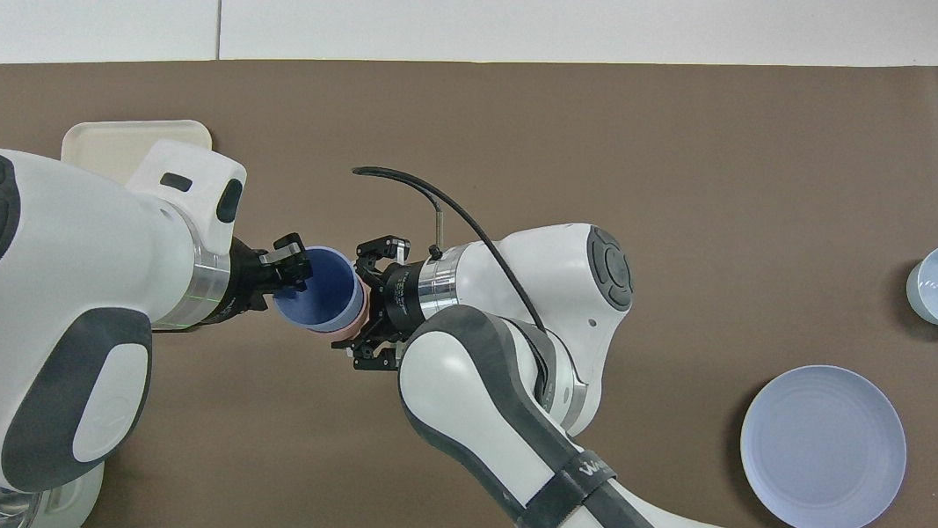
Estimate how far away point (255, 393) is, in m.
0.848
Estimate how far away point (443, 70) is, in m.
0.897
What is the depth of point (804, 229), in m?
0.876
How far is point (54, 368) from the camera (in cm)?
30.1
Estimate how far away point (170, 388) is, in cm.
84.3
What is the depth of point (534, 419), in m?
0.374
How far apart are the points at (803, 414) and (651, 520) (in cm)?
61.2
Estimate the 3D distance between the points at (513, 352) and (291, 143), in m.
0.626
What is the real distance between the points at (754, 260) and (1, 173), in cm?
86.8
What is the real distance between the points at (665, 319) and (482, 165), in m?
0.346
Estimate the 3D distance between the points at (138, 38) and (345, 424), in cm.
66.3
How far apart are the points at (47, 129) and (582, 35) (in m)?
0.809
